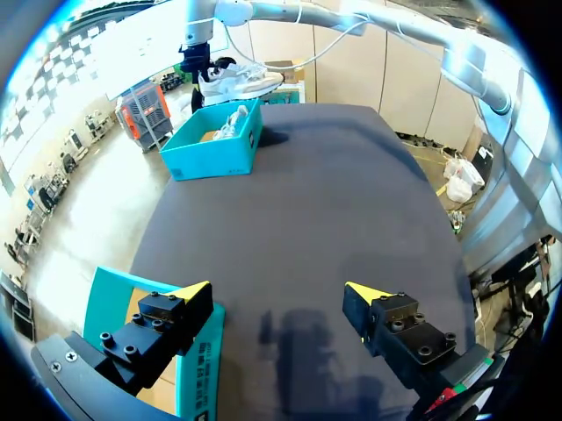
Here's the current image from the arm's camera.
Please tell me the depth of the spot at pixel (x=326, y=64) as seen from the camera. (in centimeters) 157.3 cm
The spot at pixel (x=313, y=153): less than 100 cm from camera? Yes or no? yes
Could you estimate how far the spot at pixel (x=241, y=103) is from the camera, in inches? 27.8 in
